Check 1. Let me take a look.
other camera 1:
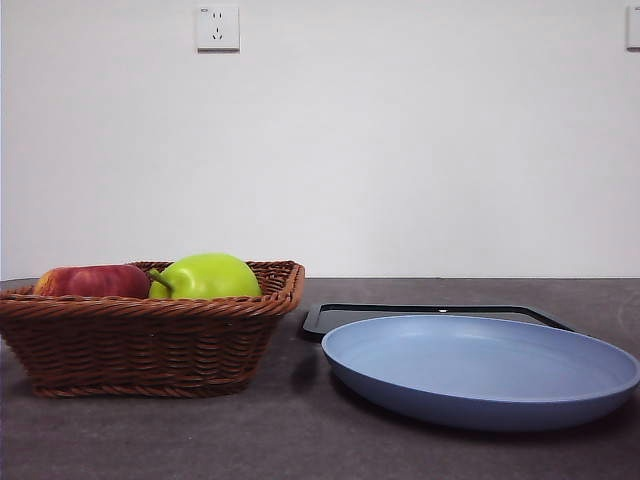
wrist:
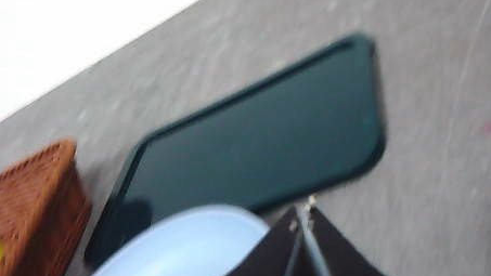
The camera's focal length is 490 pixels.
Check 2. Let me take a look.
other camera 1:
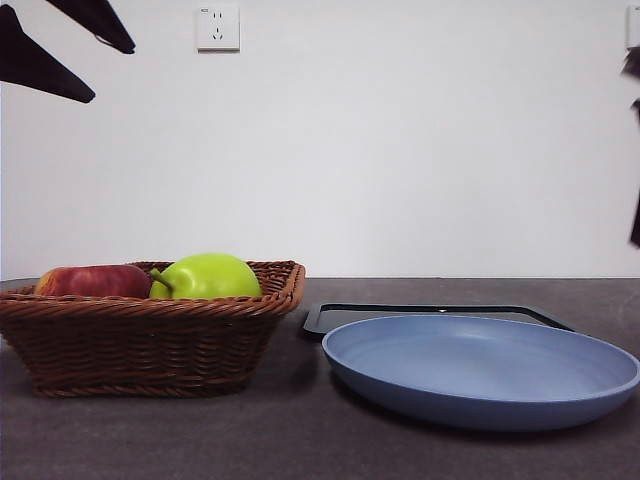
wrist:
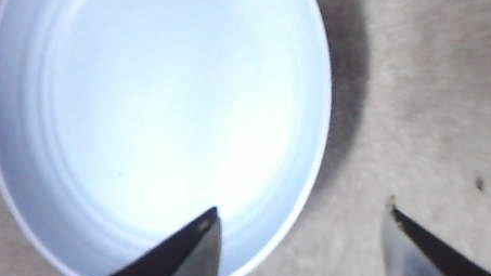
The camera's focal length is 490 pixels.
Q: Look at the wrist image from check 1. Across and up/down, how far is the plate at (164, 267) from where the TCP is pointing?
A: left by 0.090 meters and down by 0.128 meters
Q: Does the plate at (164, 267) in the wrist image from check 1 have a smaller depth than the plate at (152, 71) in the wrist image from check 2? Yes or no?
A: no
